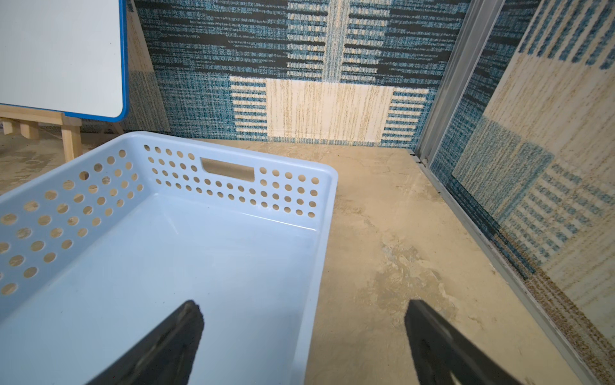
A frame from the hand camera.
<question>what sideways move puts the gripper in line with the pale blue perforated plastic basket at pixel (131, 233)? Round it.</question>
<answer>Left by 20cm.</answer>
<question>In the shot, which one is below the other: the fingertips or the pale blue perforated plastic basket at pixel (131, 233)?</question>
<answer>The fingertips.</answer>
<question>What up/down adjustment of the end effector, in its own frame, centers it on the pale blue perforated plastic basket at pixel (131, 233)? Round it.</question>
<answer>Down by 6cm.</answer>
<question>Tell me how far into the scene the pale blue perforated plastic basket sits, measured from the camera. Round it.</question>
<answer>25cm.</answer>
